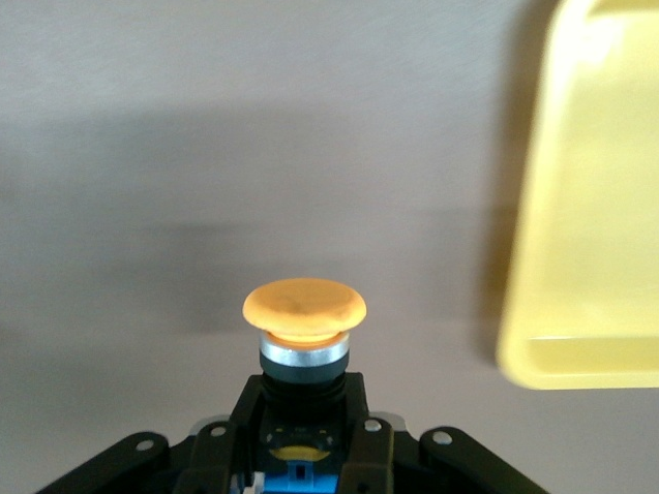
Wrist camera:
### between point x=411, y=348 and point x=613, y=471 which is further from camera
point x=613, y=471

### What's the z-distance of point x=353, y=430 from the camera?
approx. 116 mm

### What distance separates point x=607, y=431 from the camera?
approx. 335 mm

